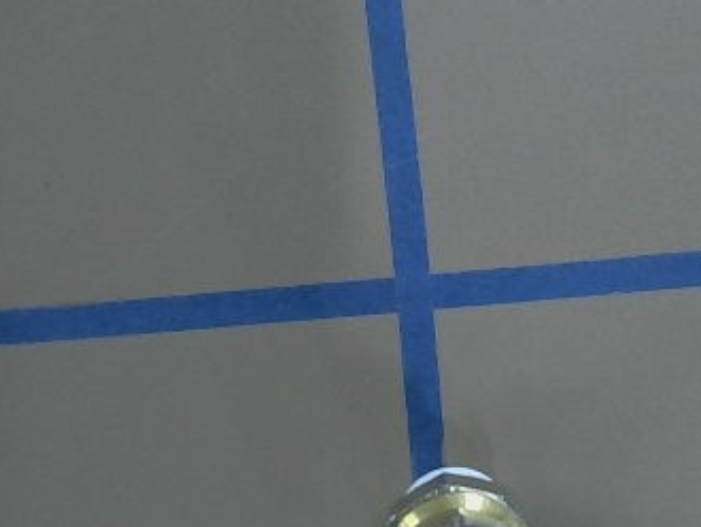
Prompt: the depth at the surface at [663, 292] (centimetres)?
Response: 27.0

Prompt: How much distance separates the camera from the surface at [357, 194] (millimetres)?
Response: 274

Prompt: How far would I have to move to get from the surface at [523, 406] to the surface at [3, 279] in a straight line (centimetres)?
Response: 15.2

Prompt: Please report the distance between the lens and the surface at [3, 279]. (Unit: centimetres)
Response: 28.4

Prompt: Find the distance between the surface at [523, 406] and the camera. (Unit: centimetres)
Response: 27.5

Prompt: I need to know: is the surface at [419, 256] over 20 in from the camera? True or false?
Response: false

